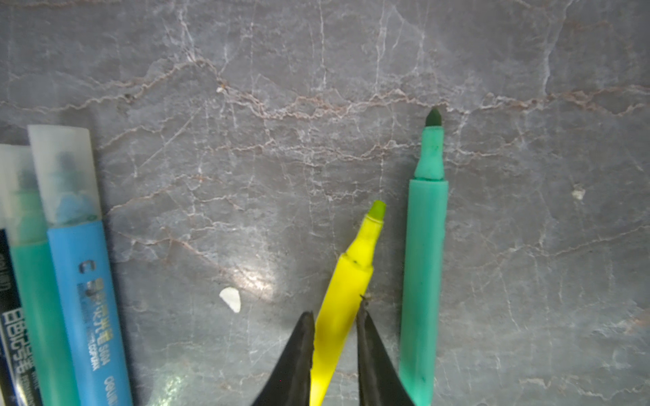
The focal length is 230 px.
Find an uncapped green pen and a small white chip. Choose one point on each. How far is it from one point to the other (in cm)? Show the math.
Uncapped green pen: pixel (423, 263), depth ≈ 9.2 cm
Small white chip: pixel (231, 298), depth ≈ 10.7 cm
Gap across the image ≈ 8.5 cm
Depth gap = 10.7 − 9.2 = 1.5 cm
Straight-line distance = √(gap across the image² + depth gap²) = √(8.5² + 1.5²) = 8.6 cm
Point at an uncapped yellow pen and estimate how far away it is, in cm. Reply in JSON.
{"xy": [359, 263], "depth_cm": 9.3}
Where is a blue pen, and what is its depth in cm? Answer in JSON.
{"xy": [88, 298], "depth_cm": 9.4}
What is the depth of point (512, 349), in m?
0.113
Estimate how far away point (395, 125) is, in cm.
9.7
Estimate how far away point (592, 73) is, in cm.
9.5
